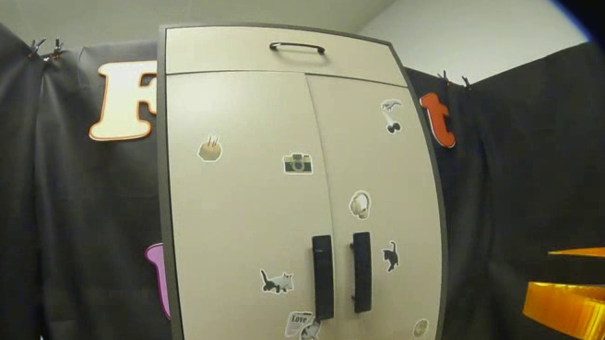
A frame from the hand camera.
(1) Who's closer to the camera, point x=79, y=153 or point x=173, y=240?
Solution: Point x=173, y=240 is nearer the lens.
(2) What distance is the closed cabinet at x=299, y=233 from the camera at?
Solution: Looks like 42.8 centimeters.
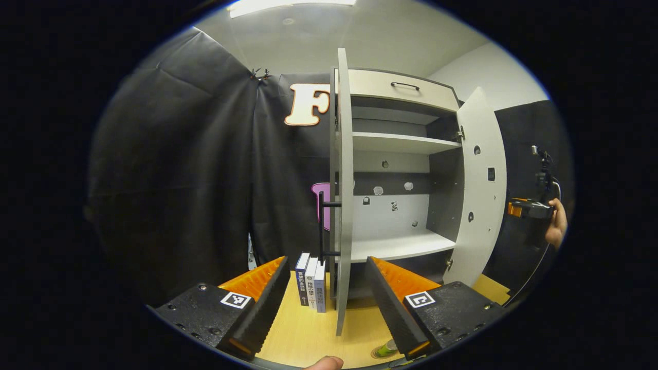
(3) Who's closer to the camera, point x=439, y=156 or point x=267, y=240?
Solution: Point x=439, y=156 is nearer the lens.
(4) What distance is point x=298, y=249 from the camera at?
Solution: Looks like 84.1 centimeters.
